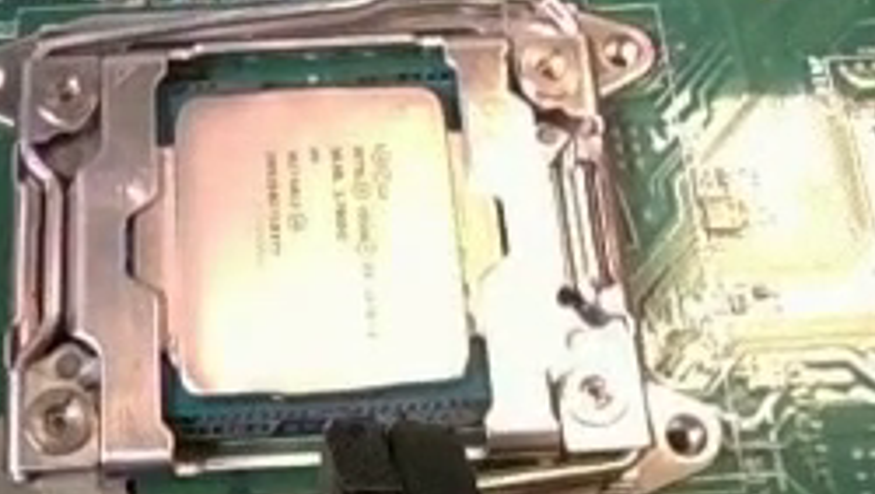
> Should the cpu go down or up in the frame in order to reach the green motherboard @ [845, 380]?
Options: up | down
down
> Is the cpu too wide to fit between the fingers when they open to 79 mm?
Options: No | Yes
No
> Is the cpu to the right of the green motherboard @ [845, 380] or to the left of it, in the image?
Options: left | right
left
